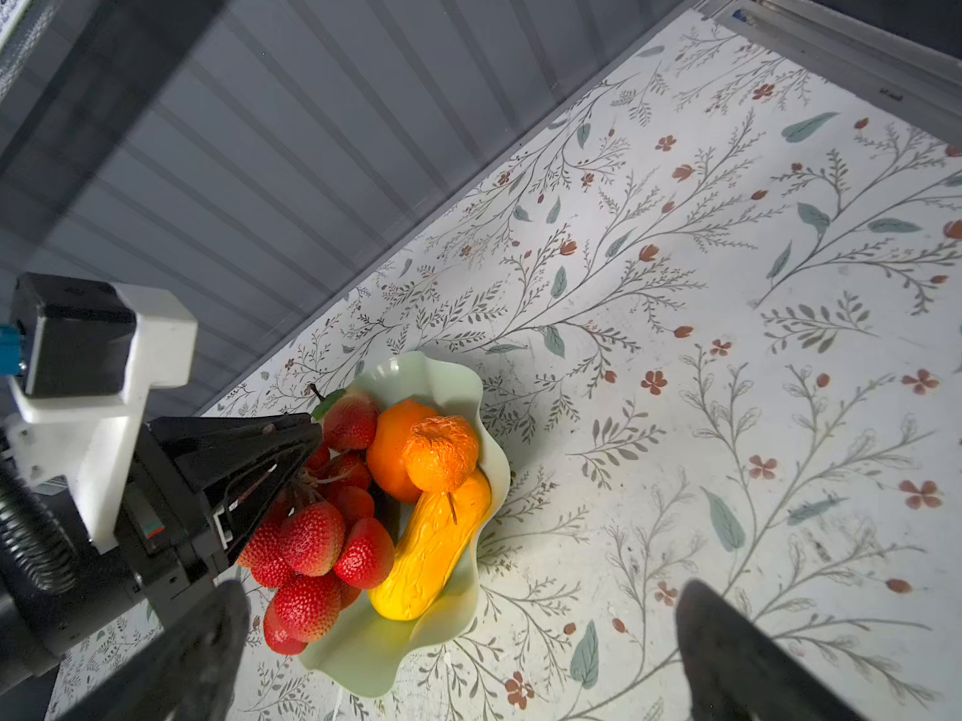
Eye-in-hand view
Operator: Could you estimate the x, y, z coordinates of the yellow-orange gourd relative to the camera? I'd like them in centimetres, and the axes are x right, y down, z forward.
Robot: -2.1, 12.6, 29.4
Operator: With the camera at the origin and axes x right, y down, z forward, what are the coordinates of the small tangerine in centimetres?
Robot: -1.4, 5.5, 27.4
